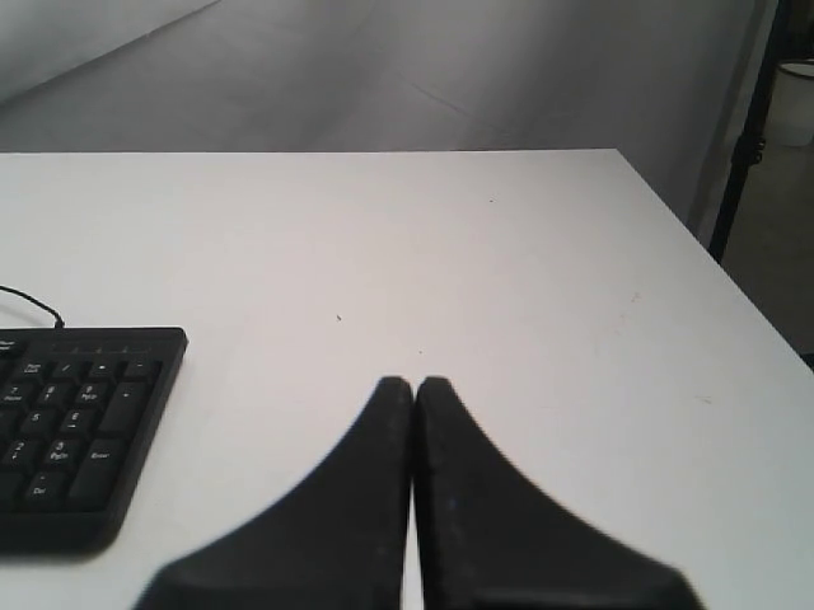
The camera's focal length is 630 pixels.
[request] From the tips of the fingers, how far forward along the approach axis is the keyboard at (85, 390) (inches)? Tell me briefly.
[reply] Still 7.7 inches.
[request] Compute the lateral displacement of the keyboard at (85, 390) from the center of the fingertips. Answer in inches. Tell me briefly.
[reply] About 6.7 inches to the left.
